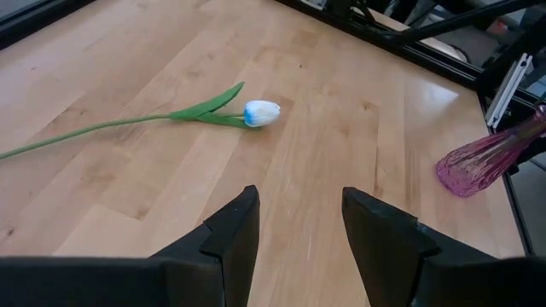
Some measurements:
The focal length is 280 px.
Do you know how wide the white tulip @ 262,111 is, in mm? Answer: around 32 mm
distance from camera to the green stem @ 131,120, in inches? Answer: around 12.6 in
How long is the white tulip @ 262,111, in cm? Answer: around 4.5 cm
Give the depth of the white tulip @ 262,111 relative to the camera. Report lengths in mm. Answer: around 346 mm
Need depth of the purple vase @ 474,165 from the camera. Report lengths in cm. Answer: around 37.8 cm
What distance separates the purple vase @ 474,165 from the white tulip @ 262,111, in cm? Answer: around 30.1 cm
